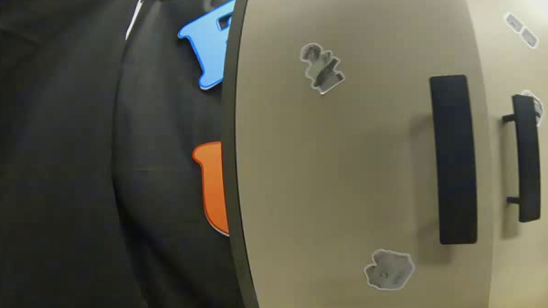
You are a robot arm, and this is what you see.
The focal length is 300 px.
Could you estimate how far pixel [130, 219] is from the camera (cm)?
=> 79.7 centimeters.
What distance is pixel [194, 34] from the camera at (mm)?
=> 873 millimeters.
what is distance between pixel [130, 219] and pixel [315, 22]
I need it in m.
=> 0.794 meters.
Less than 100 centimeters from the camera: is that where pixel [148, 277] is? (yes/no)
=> Yes.
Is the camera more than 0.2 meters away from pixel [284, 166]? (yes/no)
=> Yes.
